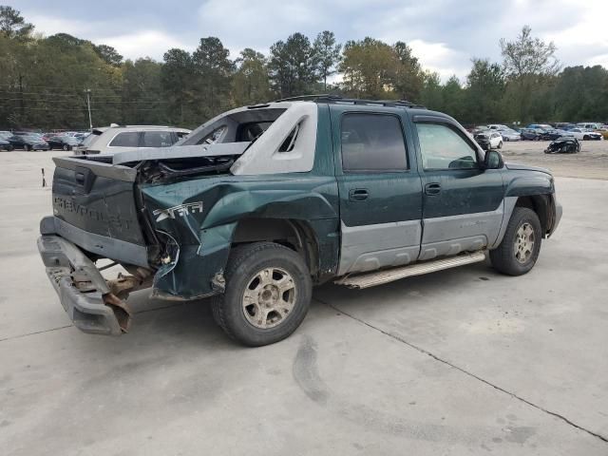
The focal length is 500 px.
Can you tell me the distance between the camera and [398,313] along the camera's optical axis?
461 cm

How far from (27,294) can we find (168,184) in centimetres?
284

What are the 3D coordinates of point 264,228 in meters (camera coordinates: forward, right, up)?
(3.97, -0.31, 0.00)

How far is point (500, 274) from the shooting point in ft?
19.1

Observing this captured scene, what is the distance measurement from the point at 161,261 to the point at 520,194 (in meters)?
3.96

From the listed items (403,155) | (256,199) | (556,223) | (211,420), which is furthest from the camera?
(556,223)

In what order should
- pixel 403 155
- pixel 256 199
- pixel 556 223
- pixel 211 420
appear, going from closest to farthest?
pixel 211 420, pixel 256 199, pixel 403 155, pixel 556 223

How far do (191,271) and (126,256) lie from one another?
2.00 ft

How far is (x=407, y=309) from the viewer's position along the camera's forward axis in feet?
15.5

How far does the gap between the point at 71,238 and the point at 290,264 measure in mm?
1913

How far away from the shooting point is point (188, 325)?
4.38 metres

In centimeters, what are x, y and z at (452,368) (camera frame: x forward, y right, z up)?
(354, 105, -99)

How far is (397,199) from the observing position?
4.41m

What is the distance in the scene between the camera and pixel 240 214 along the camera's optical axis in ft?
11.7

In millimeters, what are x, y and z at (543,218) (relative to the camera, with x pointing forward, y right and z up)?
(6086, 2922, 110)

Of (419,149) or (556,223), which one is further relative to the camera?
(556,223)

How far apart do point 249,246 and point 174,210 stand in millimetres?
702

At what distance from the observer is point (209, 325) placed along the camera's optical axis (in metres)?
4.38

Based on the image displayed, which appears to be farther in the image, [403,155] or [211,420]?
[403,155]

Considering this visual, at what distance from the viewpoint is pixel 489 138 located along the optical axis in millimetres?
38438

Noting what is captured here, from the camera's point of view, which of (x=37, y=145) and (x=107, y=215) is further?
(x=37, y=145)

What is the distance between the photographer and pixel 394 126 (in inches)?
181

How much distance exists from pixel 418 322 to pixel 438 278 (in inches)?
55.5
